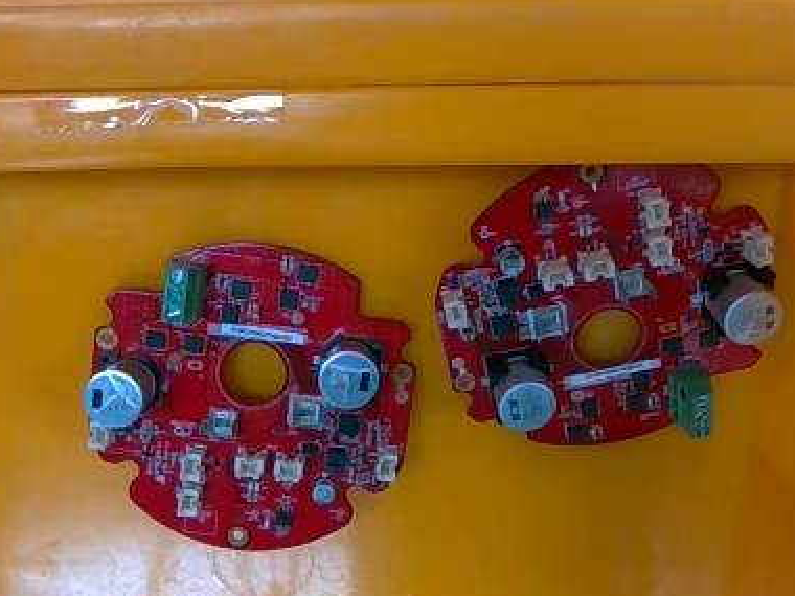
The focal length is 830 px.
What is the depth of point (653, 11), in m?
0.150
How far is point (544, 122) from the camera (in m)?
0.156
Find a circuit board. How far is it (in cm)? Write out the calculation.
Position in the image: (197, 459)
Edge pixels: (94, 376), (408, 418)
Size in pixels = √((408 − 94)² + (418 − 376)²) = 317 px
Actual size ≈ 8.7 cm
Depth = focal length × actual size ÷ size in pixels = 830 × 8.7 ÷ 317 = 22.8 cm
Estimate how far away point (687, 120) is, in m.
0.156
